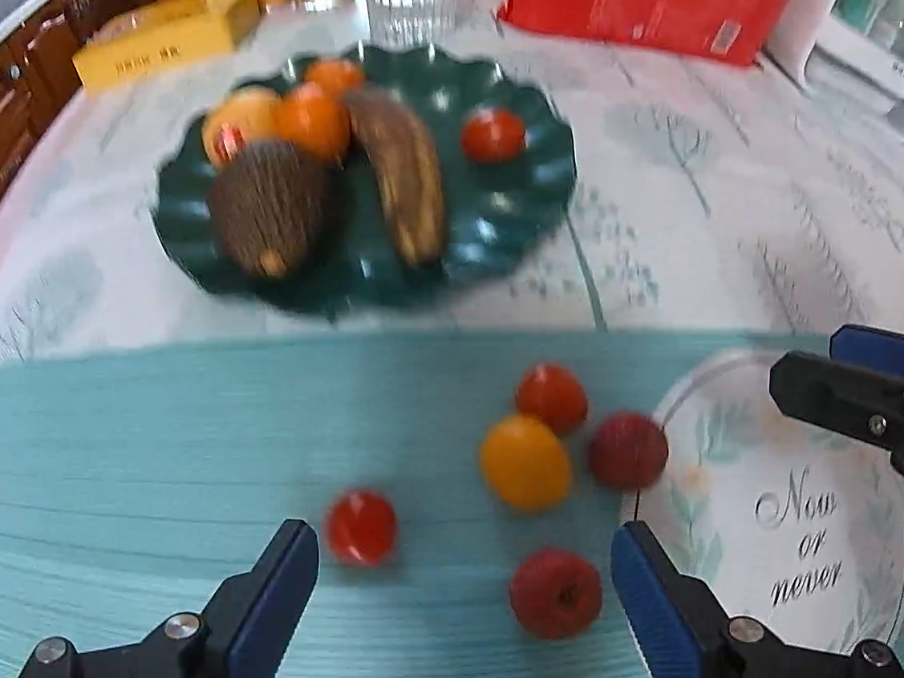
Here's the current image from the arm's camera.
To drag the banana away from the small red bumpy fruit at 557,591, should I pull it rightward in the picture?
No
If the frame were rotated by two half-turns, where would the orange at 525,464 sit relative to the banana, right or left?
Right
